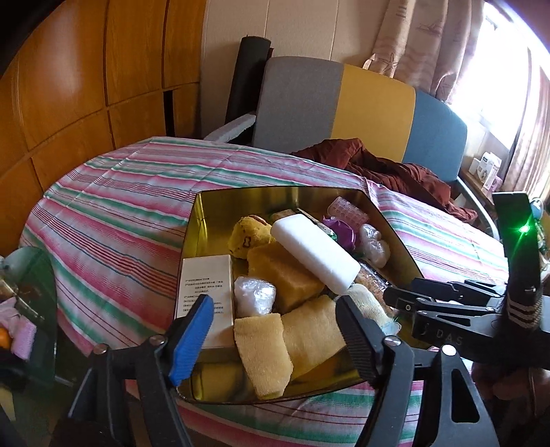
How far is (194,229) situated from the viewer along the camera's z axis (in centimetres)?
27.5

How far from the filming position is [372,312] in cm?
18.0

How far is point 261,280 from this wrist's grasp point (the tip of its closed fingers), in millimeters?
61

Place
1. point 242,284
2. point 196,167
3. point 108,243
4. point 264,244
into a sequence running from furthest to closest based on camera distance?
point 196,167 → point 108,243 → point 264,244 → point 242,284

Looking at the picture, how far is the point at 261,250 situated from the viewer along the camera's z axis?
8.62 inches

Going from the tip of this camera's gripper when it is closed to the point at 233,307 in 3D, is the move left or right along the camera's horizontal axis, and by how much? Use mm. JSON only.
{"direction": "left", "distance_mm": 34}

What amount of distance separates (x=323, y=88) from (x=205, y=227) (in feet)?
2.942

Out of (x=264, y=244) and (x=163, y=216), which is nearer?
(x=264, y=244)

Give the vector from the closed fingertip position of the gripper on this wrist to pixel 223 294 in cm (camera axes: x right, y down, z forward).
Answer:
(-4.3, 1.3, 4.7)

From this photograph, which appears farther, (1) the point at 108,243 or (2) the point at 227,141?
(2) the point at 227,141

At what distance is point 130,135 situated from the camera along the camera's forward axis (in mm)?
721

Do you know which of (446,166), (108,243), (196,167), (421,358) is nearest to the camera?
(421,358)

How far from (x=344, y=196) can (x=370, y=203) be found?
0.048 metres

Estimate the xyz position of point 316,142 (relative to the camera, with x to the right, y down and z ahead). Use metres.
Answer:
(0.204, -0.474, 0.930)

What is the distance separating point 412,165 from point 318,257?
64.5 cm

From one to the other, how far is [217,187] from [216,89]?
45.35 inches

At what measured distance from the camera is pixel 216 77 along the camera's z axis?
1.029m

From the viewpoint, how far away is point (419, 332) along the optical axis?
10.7 cm

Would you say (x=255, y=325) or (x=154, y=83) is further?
(x=154, y=83)

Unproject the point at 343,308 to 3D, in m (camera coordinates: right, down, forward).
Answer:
(0.036, 0.035, 0.101)

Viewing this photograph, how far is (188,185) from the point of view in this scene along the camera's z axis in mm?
400

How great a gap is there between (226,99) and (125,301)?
1.360 m

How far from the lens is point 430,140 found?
0.746 meters

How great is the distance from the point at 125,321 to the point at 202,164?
39.3 centimetres

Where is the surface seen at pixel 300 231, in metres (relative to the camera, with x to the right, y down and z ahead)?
(0.027, -0.009, 0.212)

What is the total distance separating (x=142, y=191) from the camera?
1.248ft

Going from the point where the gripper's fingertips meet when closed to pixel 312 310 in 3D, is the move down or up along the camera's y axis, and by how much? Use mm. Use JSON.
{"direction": "down", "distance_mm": 30}
